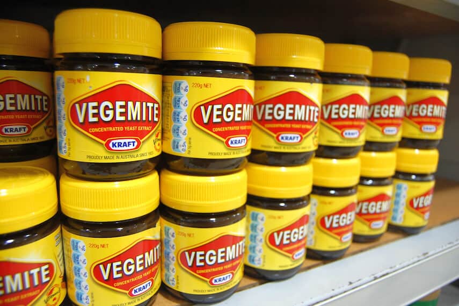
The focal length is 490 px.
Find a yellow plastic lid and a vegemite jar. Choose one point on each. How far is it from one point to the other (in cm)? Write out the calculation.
Yellow plastic lid: at (107, 32), depth ≈ 28.0 cm
Vegemite jar: at (107, 92), depth ≈ 28.4 cm
Gap in the image plane ≈ 3.4 cm
Depth gap = 28.4 - 28.0 = 0.4 cm
Distance = √(gap in the image plane² + depth gap²) = √(3.4² + 0.4²) = 3.4 cm
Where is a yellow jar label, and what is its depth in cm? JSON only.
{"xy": [108, 116], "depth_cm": 28.6}
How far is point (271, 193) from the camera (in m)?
0.362
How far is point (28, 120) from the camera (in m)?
0.310
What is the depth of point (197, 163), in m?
0.319
